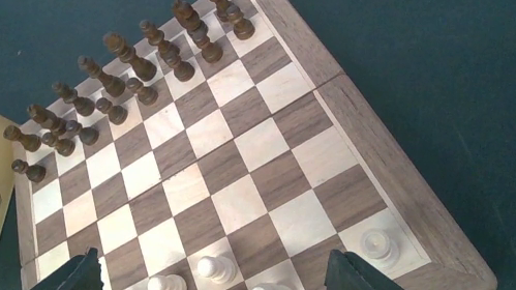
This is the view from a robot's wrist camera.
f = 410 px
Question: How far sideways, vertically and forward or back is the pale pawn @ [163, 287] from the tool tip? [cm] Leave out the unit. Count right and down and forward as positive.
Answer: (-2.7, 11.1, 10.1)

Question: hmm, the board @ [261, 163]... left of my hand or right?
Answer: right

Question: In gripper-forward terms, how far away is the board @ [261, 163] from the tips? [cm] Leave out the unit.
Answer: 15.8

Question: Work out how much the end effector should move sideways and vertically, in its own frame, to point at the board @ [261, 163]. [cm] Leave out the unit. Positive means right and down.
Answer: (3.2, 6.1)

